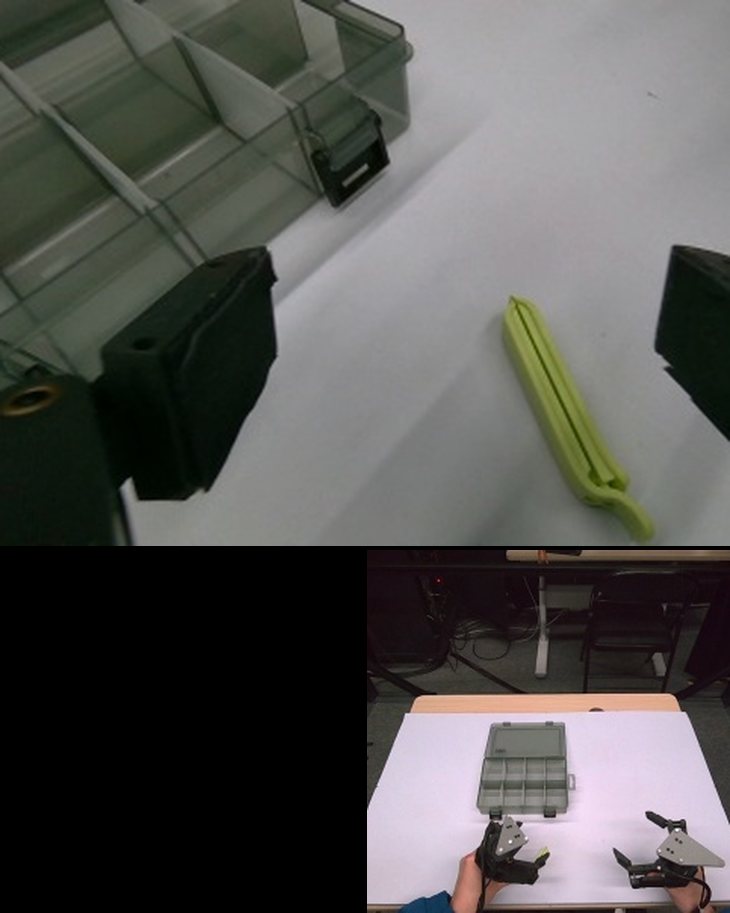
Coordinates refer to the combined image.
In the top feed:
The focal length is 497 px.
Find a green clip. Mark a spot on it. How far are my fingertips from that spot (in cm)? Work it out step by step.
Where the fingertips would meet: at (479, 281), depth ≈ 11.2 cm
Green clip: at (569, 424), depth ≈ 12.4 cm
Forward = object depth − fingertip depth = 12.4 − 11.2 = 1.2 cm
Right of the fingertips ≈ 2.3 cm
Down from the fingertips ≈ 3.6 cm
Straight-line distance = √(forward² + right² + down²) = √(1.2² + 2.3² + 3.6²) = 4.4 cm
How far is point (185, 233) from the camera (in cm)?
14.0
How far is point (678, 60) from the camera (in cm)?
21.5
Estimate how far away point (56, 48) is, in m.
0.20
